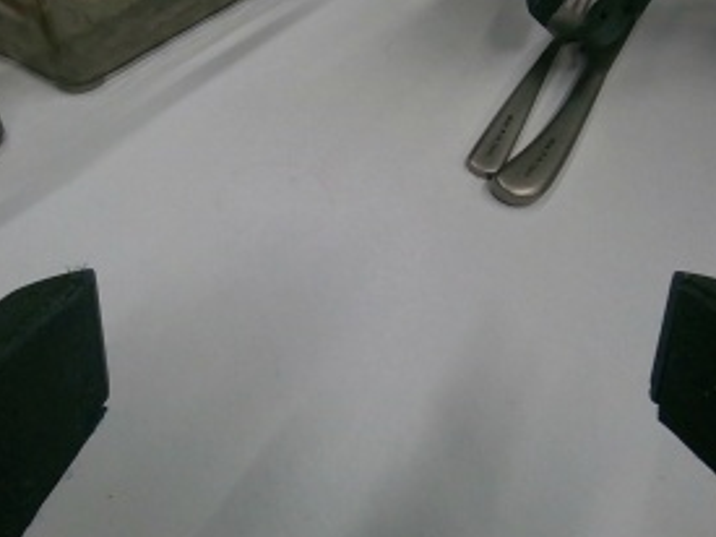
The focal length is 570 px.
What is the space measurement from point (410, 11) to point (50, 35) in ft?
0.581

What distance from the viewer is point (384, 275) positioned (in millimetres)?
179

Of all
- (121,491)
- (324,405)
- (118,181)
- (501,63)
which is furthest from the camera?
(501,63)

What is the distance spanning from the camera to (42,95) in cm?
21.1

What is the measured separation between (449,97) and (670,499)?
6.71 inches

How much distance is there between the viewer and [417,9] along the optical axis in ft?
0.973

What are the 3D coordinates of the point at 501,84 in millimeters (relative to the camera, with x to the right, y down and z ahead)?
(65, -84, 260)

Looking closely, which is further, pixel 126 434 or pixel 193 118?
pixel 193 118

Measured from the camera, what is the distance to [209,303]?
6.40 inches

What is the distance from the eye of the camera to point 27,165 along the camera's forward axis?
0.612ft

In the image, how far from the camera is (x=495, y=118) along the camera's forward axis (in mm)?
239

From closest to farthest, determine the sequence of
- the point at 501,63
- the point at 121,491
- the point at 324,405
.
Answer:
the point at 121,491 < the point at 324,405 < the point at 501,63

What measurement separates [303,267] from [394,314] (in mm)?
32

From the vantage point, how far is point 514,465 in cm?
14.6

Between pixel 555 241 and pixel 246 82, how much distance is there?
0.139 meters

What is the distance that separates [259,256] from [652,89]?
21.4 centimetres

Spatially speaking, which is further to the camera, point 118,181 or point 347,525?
point 118,181

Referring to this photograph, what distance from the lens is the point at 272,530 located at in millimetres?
127

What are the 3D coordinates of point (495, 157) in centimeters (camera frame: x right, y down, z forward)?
(5.3, -4.3, 22.1)

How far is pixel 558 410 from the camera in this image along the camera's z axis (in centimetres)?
15.8

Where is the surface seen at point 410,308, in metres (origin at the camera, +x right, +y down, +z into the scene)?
(0.015, 0.012, 0.172)

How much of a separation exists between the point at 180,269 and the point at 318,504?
0.259 feet
